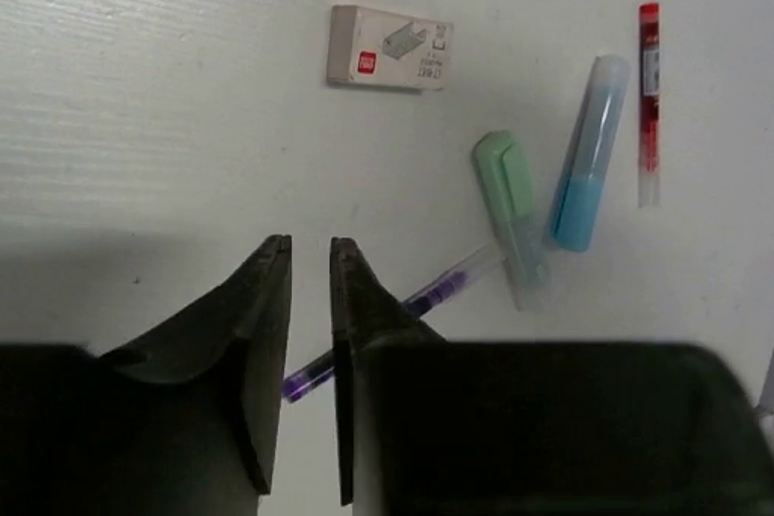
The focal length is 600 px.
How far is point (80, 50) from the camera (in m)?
0.189
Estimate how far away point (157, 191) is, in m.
0.214
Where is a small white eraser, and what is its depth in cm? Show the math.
Pixel: (377, 47)
Edge pixels: (386, 86), (393, 13)
Apparent size = √((393 − 386)² + (86 − 13)²) = 73 px
Actual size ≈ 2.9 cm
Depth = focal length × actual size ÷ apparent size = 600 × 2.9 ÷ 73 = 23.8 cm
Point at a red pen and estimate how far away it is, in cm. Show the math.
Pixel: (649, 177)
Edge pixels: (649, 3), (649, 205)
Apparent size = 205 − 3 = 202 px
Actual size ≈ 14.1 cm
Depth = focal length × actual size ÷ apparent size = 600 × 14.1 ÷ 202 = 41.9 cm
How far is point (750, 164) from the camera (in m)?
0.523
